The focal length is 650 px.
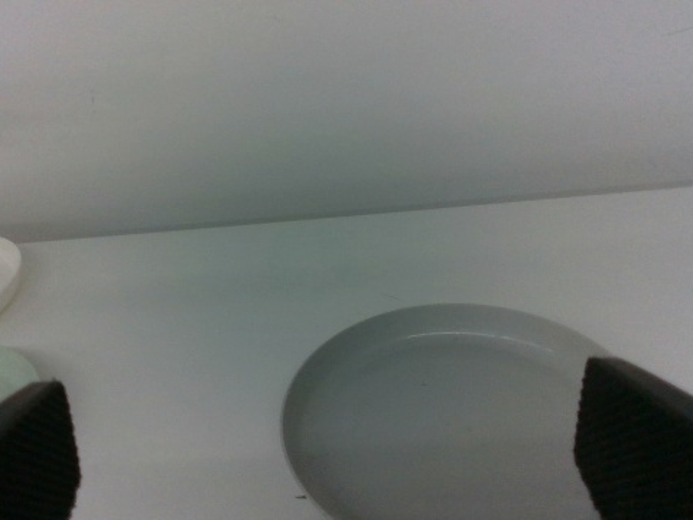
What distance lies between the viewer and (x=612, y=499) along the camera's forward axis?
116mm

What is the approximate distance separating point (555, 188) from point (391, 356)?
1.073ft

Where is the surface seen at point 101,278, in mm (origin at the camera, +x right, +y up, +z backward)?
(-203, -15, -529)

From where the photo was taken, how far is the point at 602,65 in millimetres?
598

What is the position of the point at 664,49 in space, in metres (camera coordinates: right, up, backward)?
(0.275, 0.182, -0.593)

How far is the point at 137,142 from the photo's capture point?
61.0cm

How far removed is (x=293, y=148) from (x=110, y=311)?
9.42 inches

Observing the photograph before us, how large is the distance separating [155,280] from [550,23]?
399 mm

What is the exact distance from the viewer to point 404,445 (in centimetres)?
34.7

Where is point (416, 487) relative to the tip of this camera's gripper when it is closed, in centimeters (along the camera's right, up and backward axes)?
(3.6, -7.8, -20.4)

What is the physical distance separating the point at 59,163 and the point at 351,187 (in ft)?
0.94

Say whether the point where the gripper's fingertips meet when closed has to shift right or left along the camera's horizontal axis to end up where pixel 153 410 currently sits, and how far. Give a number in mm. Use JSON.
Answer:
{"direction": "left", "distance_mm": 112}

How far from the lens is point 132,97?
588 mm

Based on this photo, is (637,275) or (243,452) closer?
(243,452)

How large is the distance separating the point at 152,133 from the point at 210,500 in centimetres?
39.0

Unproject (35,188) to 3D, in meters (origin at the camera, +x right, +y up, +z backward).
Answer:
(-0.308, 0.071, -0.626)

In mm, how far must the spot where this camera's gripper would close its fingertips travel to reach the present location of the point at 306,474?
226

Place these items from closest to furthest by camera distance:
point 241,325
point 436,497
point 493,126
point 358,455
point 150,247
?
point 436,497 < point 358,455 < point 241,325 < point 150,247 < point 493,126

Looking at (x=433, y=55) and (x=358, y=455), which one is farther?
(x=433, y=55)

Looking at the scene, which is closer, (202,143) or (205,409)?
(205,409)

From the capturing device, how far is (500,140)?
630 mm

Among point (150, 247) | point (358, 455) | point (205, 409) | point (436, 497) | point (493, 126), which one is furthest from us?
point (493, 126)

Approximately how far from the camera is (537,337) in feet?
1.37

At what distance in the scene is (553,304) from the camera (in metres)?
0.46

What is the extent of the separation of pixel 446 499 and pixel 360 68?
1.295 feet

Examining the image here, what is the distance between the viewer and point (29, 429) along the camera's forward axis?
9.7 cm

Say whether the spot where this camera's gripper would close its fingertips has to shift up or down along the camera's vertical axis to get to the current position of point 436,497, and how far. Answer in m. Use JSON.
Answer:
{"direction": "down", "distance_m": 0.081}
